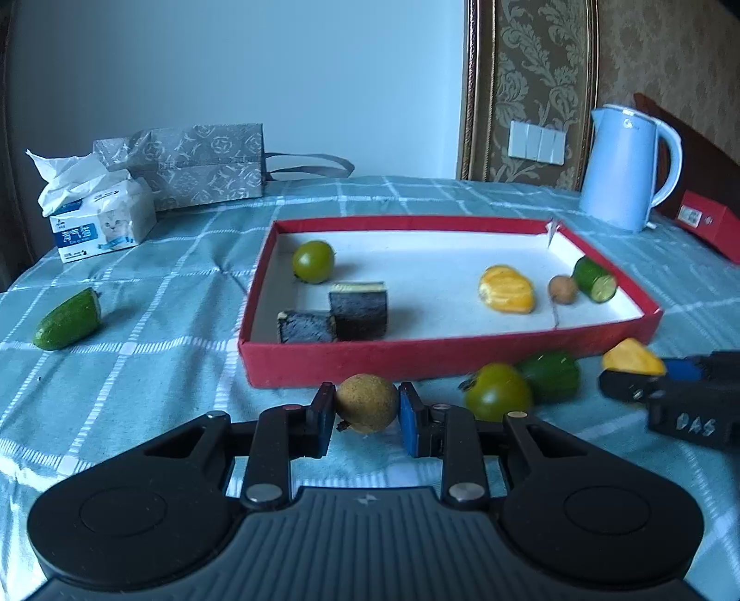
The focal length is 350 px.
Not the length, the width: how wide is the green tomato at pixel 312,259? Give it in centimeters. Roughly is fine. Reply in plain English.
The width of the green tomato at pixel 312,259 is 3 cm.

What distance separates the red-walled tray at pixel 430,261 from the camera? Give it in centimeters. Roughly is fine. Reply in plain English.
In this image, the depth of the red-walled tray at pixel 430,261 is roughly 32 cm.

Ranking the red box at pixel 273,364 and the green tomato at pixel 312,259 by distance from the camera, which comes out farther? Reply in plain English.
Out of the red box at pixel 273,364 and the green tomato at pixel 312,259, the one further from the camera is the green tomato.

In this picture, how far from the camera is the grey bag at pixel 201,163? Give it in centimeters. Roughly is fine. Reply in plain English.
The camera sees the grey bag at pixel 201,163 at a depth of 45 cm.

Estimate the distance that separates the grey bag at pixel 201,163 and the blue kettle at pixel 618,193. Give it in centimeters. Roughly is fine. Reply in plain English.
As the crow flies, the grey bag at pixel 201,163 to the blue kettle at pixel 618,193 is 72 cm.

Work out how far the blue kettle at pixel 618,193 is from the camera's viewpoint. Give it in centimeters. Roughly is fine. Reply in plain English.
Measured from the camera, the blue kettle at pixel 618,193 is 49 cm away.

